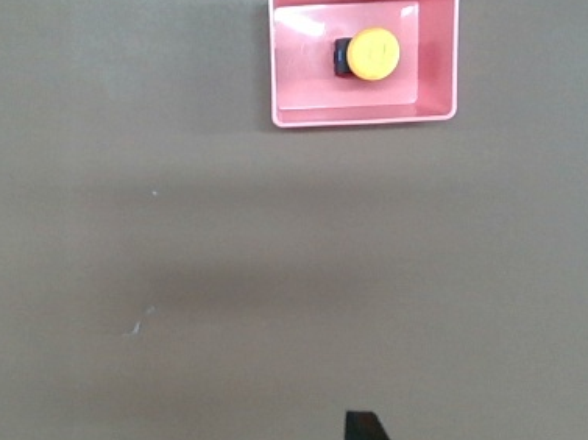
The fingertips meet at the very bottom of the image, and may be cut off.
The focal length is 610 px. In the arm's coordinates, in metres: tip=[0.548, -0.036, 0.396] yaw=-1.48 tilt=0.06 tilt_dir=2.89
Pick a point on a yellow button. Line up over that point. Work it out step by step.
Yellow button: pixel (373, 49)
Spot straight below the gripper: (206, 195)
Gap right in the image: about 0.130 m
Gap up in the image: about 0.124 m
Image right, in the arm's axes = (cos(yaw), sin(yaw)) = (cos(-1.48), sin(-1.48)) = (0.091, -0.996)
Image up, in the arm's axes = (-sin(yaw), cos(yaw)) = (0.996, 0.091)
Move = gap right * image right + gap up * image up = 0.130 * (0.091, -0.996) + 0.124 * (0.996, 0.091) = (0.135, -0.118) m
Goal = tip + move = (0.548, -0.036) + (0.135, -0.118) = (0.683, -0.154) m
Distance to move = sqrt(0.135^2 + (-0.118)^2) = 0.179 m
Lined up before moving (within 0.02 m)? 0.179 >= 0.02, so no
